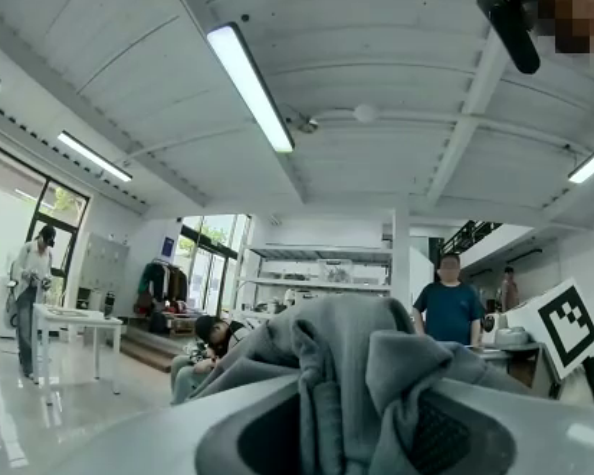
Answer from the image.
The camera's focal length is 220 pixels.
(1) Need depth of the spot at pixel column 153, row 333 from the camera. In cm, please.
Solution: 371.0 cm
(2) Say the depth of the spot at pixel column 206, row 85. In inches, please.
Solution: 71.4 in
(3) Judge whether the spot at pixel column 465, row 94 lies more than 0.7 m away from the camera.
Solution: yes
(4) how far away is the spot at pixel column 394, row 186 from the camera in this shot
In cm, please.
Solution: 276.0 cm
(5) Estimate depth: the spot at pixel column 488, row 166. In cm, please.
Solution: 186.1 cm
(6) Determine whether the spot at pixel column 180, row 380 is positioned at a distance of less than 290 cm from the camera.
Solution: yes
